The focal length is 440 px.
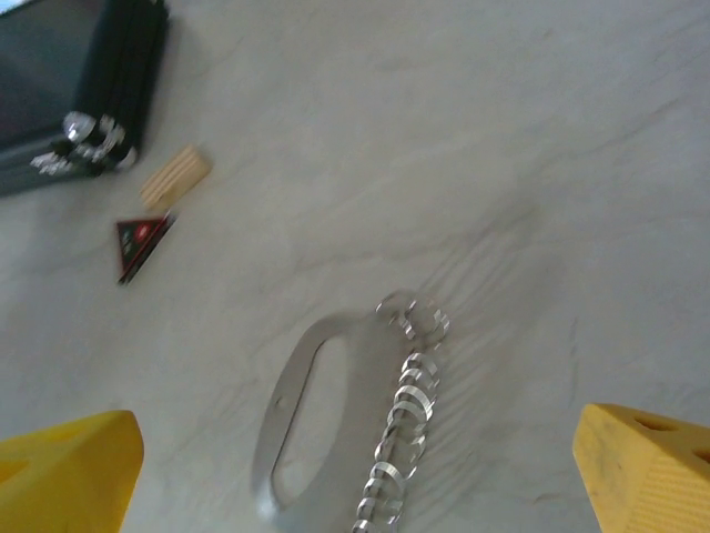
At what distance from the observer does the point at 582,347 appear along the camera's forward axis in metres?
0.22

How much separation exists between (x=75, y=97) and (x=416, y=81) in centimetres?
27.7

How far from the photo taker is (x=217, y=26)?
428 millimetres

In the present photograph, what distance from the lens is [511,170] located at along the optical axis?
26.4 cm

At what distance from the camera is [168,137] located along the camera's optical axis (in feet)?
1.31

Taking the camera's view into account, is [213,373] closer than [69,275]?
Yes

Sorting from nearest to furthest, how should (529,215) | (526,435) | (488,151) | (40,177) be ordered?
(526,435), (529,215), (488,151), (40,177)

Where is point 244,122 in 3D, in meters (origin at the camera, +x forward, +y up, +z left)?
(0.366, 0.122, 0.089)

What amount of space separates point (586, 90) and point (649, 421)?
0.800ft

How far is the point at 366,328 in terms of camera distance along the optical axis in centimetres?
26.5

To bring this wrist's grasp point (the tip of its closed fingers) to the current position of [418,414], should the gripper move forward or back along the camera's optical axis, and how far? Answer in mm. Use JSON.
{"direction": "forward", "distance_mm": 144}

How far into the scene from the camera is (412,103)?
308 millimetres

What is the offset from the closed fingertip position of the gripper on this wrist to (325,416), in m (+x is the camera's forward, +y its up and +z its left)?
(0.163, -0.052, 0.016)

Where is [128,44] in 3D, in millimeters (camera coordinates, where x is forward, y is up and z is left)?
(400, 206, 205)

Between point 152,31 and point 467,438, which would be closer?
point 467,438

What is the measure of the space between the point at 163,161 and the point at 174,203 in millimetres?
52

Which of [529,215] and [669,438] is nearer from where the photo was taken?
[669,438]

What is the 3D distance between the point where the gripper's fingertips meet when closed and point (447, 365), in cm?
15.7

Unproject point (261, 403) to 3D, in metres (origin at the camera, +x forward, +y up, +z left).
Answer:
(0.275, -0.086, 0.056)

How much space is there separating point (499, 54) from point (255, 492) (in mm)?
322

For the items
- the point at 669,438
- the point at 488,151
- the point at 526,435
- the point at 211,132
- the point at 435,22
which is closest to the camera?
the point at 669,438

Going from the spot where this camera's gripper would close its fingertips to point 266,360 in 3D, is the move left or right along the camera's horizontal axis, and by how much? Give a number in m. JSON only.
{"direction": "left", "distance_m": 0.056}

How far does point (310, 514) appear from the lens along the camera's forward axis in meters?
0.24

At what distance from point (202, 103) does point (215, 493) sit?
321mm

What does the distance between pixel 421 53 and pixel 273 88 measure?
4.98 inches

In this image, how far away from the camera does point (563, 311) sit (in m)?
0.23

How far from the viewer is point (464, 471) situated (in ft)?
0.72
